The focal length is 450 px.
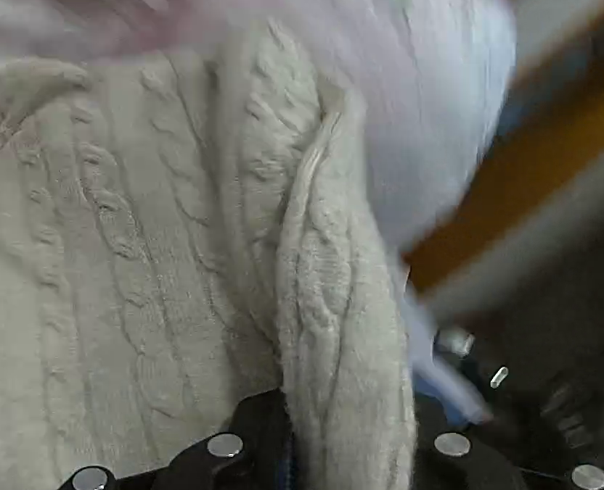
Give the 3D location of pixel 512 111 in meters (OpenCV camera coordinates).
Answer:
(0.819, -0.530, 1.563)

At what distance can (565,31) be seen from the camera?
63.1 cm

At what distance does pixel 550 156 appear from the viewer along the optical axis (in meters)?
1.52

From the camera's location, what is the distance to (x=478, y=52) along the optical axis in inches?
14.95

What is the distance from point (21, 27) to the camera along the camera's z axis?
0.17 m

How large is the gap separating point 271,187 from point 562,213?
1.98 meters

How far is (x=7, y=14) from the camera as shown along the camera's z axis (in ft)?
0.52

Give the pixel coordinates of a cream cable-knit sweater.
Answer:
(140, 284)

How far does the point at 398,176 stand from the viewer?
40.7cm

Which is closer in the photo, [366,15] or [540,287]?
[366,15]

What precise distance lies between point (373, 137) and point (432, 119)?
0.07 metres

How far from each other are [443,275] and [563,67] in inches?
38.75

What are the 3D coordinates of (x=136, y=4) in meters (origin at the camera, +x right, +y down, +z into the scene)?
(-0.098, -0.138, 0.219)

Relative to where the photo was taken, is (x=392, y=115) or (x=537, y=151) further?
(x=537, y=151)

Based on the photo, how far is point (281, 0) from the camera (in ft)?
0.86

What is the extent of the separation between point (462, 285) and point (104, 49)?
1.86 metres

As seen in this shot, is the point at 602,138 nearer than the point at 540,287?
Yes

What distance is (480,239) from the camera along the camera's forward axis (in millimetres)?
1670
